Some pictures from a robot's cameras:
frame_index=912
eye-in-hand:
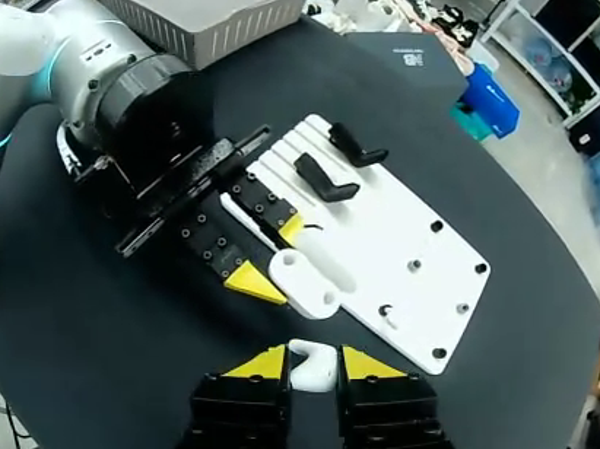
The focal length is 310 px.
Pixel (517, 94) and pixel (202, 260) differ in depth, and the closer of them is pixel (202, 260).
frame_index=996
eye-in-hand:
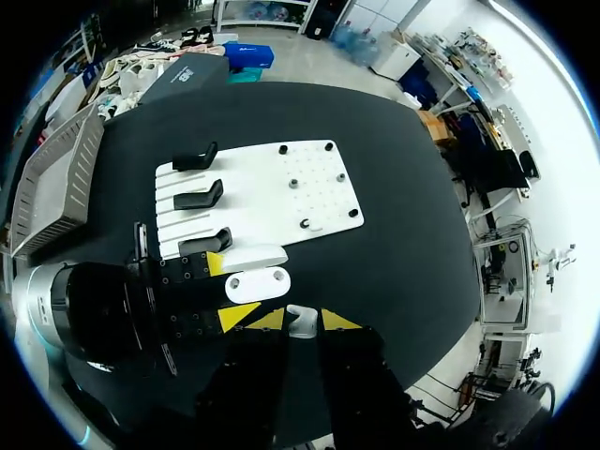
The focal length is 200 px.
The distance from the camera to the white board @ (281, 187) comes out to 27.4 centimeters.
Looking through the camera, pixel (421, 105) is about 160.8 centimeters away.
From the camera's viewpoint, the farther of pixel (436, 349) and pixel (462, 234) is pixel (462, 234).
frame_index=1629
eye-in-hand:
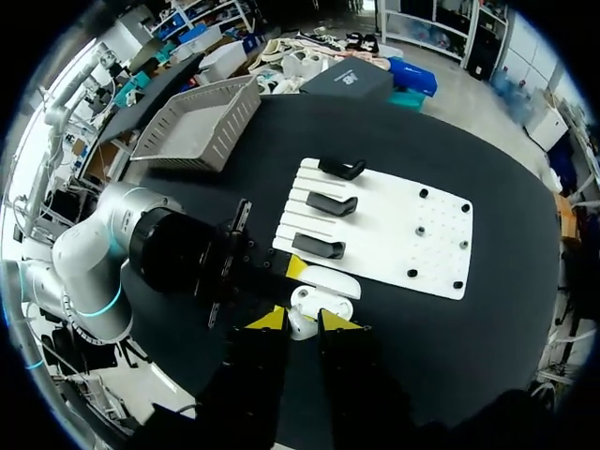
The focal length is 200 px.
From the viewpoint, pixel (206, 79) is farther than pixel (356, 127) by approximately 61.3 centimeters.
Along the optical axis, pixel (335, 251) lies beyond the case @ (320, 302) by 9.2 centimeters.
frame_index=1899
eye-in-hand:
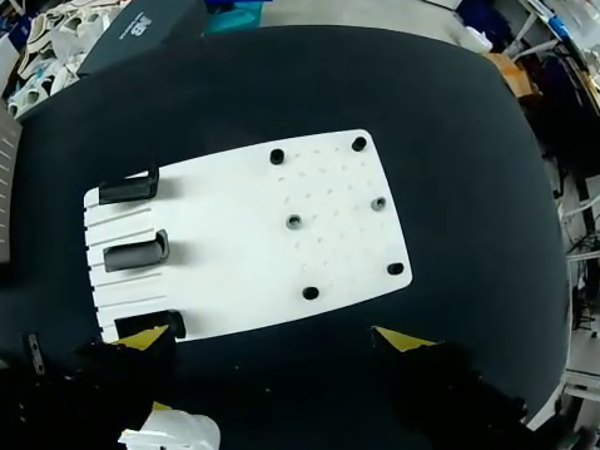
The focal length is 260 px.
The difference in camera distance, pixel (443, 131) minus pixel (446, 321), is 4.3 centimeters.
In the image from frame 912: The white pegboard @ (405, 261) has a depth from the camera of 31.5 centimeters.
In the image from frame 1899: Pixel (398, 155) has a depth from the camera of 26.2 centimeters.
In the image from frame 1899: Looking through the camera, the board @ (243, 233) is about 21.7 centimeters away.
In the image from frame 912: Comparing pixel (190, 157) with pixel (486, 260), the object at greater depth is pixel (486, 260).
